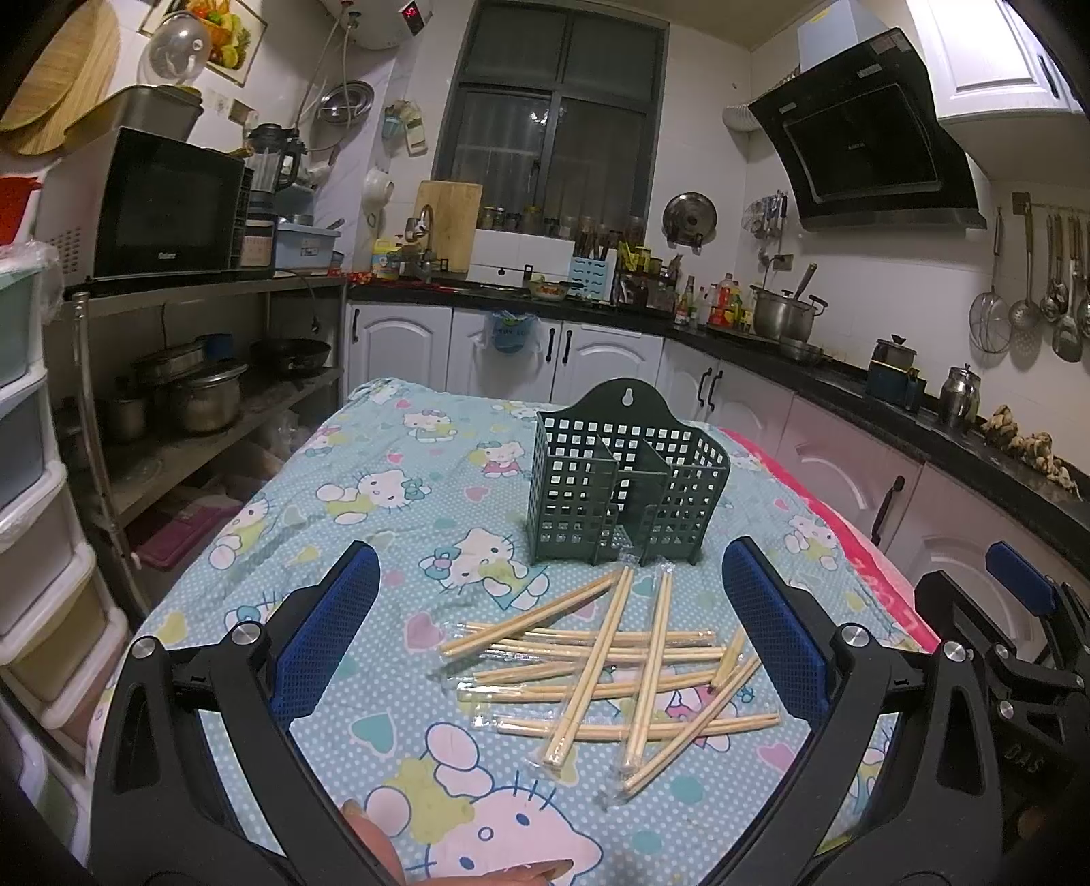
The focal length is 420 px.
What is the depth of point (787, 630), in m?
0.071
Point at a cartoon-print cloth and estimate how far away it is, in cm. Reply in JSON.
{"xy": [417, 471], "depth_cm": 50.2}
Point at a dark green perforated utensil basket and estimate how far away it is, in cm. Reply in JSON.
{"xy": [622, 475], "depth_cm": 35.4}
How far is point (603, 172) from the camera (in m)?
1.931
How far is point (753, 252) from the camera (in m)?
1.818
